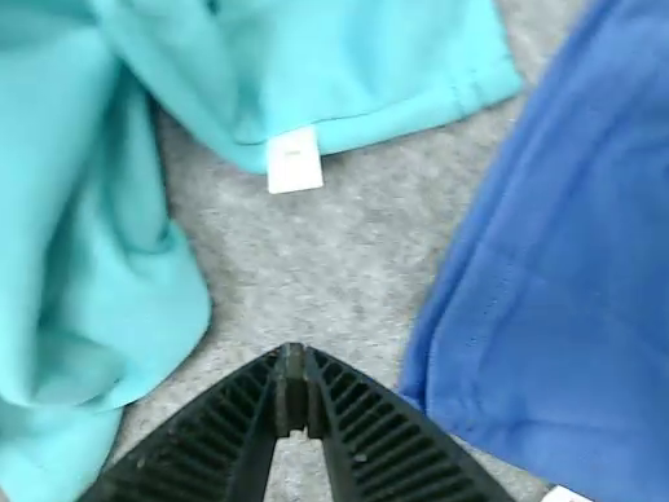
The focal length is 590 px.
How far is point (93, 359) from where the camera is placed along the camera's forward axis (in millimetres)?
163

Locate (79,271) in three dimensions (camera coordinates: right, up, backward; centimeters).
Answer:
(-6.6, -0.5, -15.2)

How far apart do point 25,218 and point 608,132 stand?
155 mm

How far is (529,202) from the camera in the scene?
0.17 m

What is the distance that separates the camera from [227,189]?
17.4 cm

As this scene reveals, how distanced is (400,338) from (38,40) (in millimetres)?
127

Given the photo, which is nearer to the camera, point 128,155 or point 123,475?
point 123,475

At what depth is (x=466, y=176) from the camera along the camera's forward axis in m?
0.17

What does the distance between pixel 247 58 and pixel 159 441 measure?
0.11 meters

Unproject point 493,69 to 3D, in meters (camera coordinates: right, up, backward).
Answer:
(0.043, 0.049, -0.162)

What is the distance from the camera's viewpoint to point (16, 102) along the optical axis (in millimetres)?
132

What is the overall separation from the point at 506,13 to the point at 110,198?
0.389 ft

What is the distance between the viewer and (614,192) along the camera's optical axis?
0.17m

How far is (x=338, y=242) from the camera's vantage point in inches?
7.02

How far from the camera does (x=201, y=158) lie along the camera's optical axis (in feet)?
0.56

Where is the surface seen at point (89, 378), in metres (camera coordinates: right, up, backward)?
(-0.069, -0.036, -0.165)

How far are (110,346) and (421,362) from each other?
0.300 ft

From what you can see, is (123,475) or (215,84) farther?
(215,84)

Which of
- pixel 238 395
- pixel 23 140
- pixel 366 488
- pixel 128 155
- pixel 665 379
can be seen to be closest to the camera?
pixel 366 488

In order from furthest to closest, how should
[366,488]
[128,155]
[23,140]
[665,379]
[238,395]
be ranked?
[665,379] → [128,155] → [23,140] → [238,395] → [366,488]

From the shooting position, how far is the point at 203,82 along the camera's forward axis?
0.14 m

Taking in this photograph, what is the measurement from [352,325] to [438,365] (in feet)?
0.09

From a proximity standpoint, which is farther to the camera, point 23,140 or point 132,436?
point 132,436
